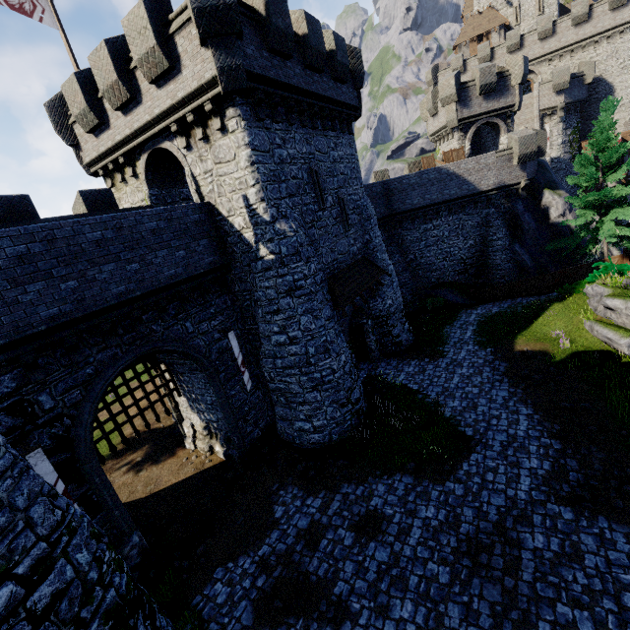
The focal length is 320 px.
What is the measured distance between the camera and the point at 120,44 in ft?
38.3

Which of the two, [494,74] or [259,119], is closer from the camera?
[259,119]

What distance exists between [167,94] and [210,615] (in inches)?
654

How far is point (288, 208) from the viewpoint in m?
12.6

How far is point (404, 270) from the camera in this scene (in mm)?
25688

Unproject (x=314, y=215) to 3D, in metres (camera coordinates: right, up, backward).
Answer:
(-0.02, 4.56, -14.38)

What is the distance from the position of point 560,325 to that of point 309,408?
14.6 meters

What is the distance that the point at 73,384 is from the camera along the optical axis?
9.21 meters

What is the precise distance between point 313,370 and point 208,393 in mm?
4977

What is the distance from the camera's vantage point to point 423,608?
300 inches

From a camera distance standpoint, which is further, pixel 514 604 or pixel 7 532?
pixel 514 604

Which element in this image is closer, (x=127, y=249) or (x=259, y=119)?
(x=127, y=249)

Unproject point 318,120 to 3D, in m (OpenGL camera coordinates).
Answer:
(0.16, 9.24, -14.98)

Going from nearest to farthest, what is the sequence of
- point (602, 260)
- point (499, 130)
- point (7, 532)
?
point (7, 532) < point (602, 260) < point (499, 130)

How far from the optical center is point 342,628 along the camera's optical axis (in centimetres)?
770

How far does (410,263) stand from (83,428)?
24.1 metres

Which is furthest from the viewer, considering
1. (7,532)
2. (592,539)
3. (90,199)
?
(90,199)

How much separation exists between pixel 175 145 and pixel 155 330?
752 centimetres

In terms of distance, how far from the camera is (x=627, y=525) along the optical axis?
319 inches

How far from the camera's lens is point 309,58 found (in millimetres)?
13000

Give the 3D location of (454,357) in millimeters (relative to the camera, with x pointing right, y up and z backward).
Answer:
(7842, -2411, -17734)

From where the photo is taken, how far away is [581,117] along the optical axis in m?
36.8

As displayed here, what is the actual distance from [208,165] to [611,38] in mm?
47753
